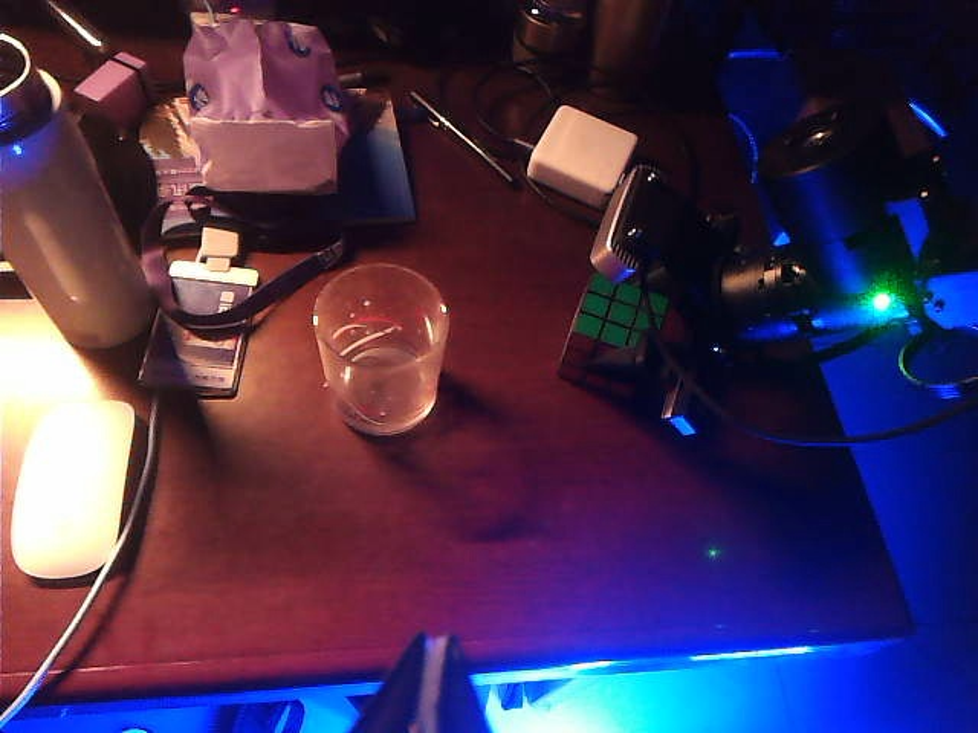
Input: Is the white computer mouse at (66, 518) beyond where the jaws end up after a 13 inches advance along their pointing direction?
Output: nope
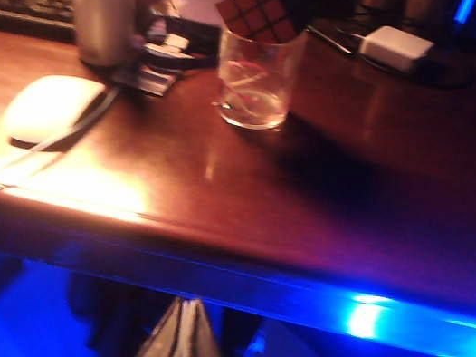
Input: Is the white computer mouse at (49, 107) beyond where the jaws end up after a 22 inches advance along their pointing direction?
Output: nope
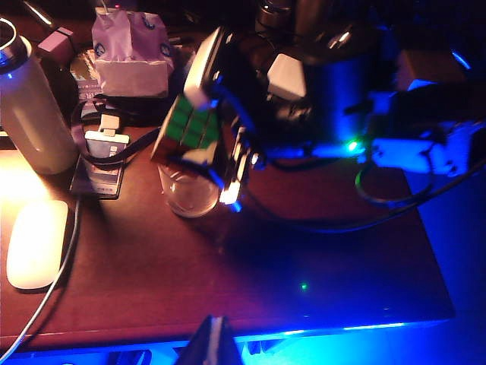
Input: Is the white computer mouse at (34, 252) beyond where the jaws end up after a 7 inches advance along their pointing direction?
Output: yep
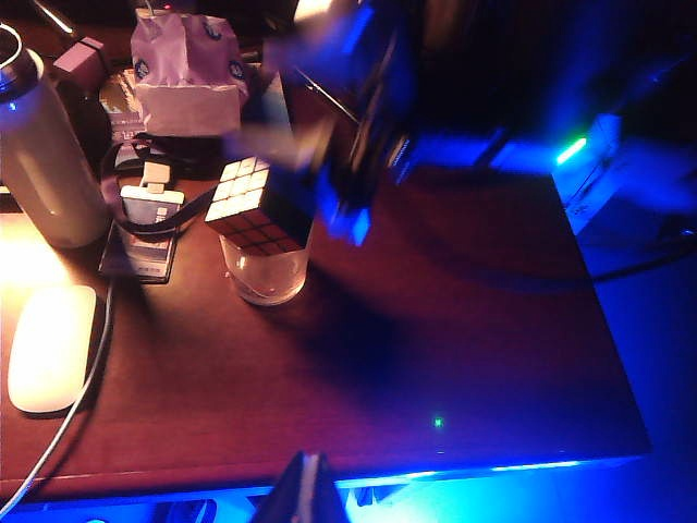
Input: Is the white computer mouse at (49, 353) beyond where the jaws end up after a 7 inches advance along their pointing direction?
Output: yep
